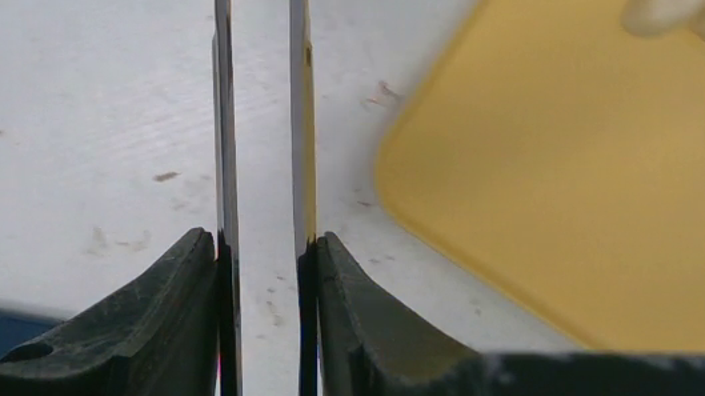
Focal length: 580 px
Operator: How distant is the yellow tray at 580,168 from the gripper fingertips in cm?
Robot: 21.6 cm
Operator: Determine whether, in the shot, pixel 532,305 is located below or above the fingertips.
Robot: below
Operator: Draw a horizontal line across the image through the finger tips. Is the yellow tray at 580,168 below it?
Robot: no
